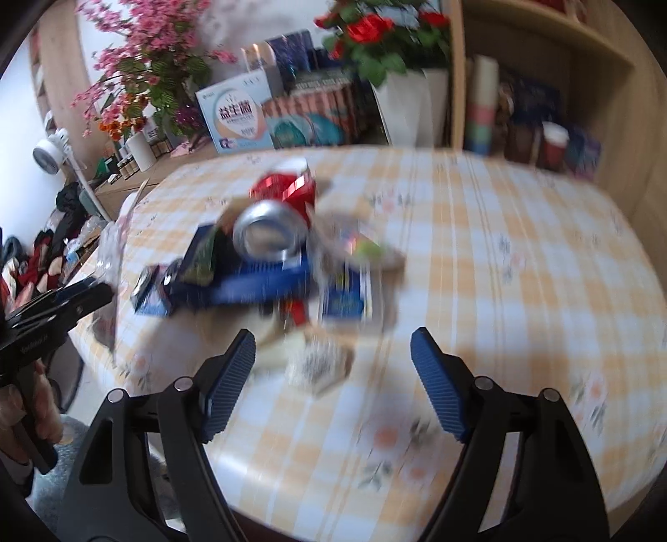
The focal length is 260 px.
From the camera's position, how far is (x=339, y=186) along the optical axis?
1.290ft

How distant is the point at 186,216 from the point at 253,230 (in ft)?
1.015

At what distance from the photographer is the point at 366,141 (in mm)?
572

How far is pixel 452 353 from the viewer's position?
19.2 centimetres

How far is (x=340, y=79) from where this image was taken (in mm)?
532

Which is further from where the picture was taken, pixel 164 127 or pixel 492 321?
pixel 164 127

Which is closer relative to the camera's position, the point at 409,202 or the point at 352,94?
the point at 409,202

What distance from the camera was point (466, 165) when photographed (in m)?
0.400

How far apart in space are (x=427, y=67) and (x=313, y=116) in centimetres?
26.4

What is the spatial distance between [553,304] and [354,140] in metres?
0.538

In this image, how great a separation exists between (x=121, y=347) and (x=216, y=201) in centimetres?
30.7

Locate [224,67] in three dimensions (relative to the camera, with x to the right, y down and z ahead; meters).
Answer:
(-0.446, -0.816, 0.740)

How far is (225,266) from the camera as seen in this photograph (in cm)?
23.5

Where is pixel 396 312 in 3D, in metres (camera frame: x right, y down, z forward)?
(0.057, 0.041, 0.229)

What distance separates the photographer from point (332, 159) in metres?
0.471

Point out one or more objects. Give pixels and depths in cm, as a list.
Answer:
- red can (283, 186): 24.6 cm
- small white wrapper (319, 365): 18.8 cm

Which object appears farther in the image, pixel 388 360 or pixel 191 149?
pixel 191 149

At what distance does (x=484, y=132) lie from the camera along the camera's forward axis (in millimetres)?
411
